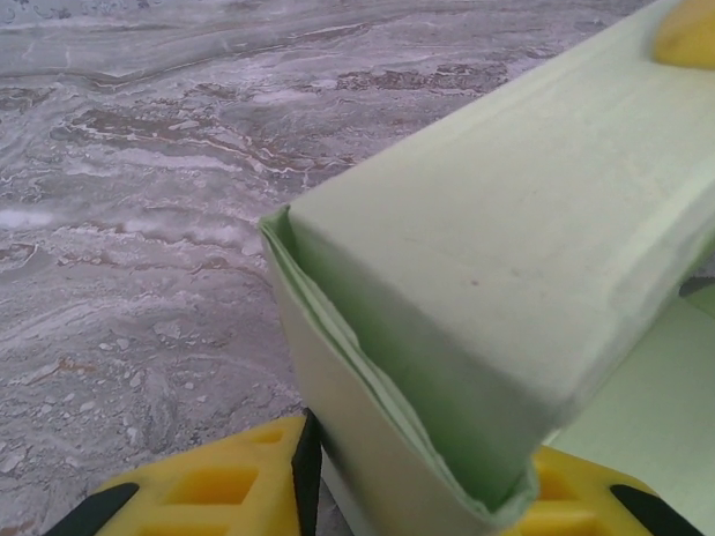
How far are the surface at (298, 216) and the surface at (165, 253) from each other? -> 14.6 cm.
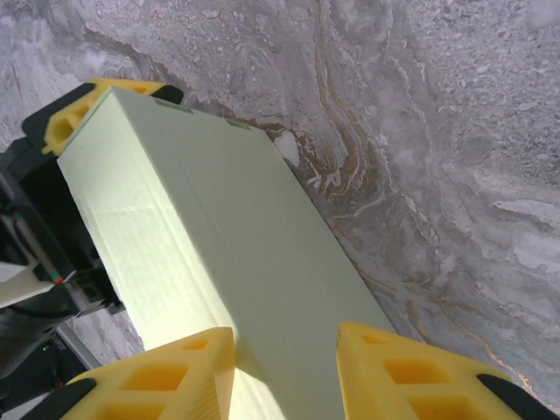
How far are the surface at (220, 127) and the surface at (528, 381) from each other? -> 17.6 cm.
